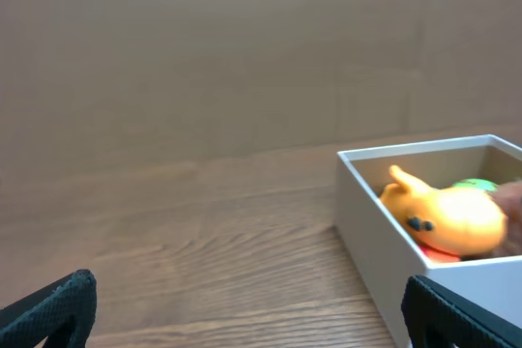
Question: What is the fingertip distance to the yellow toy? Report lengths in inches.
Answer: 8.9

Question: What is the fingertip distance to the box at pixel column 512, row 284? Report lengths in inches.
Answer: 8.3

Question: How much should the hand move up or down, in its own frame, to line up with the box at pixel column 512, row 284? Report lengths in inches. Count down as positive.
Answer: 3.3

